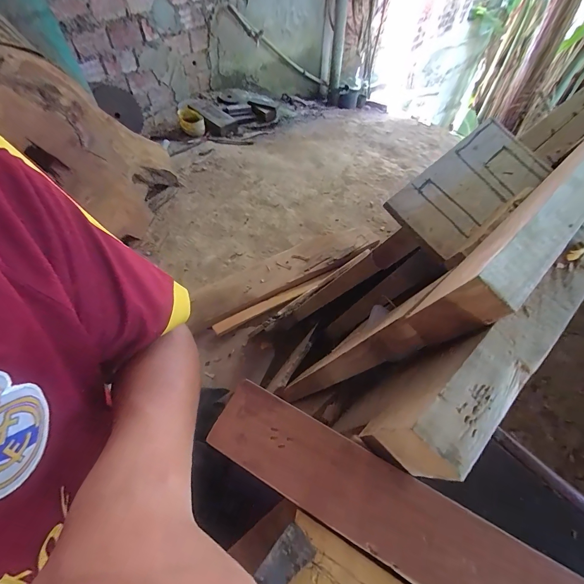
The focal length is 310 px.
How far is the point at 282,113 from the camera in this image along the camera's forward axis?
2.262 m

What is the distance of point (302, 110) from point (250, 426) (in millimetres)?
2625

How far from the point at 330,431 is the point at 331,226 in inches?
50.26

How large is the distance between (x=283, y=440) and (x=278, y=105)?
2554 millimetres

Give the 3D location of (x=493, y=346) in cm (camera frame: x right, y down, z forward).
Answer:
(13.8, 3.8, 21.4)

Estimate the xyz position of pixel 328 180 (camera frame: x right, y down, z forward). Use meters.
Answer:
(0.190, -0.576, 1.612)

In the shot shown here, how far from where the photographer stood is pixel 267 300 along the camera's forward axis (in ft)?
3.737

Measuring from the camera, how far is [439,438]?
0.180 m

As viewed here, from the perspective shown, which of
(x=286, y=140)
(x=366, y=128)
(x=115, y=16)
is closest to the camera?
(x=115, y=16)

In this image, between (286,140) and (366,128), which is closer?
(286,140)

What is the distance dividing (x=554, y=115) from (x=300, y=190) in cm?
107.9

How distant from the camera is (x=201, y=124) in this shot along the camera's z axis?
184.8cm

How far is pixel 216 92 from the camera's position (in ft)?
6.737

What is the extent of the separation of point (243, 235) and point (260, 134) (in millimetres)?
884

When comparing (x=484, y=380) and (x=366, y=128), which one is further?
(x=366, y=128)

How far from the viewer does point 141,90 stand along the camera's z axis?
178.4 cm

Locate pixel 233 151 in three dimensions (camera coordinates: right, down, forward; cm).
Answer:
(-33.4, -80.5, 178.8)

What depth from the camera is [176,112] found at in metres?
1.854

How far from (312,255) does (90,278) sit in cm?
106.2

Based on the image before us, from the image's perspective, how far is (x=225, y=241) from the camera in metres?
1.368

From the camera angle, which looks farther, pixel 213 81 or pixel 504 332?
pixel 213 81

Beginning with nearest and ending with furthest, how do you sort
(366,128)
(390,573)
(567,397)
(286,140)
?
(390,573), (567,397), (286,140), (366,128)

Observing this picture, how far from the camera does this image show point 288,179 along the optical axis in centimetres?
165.3
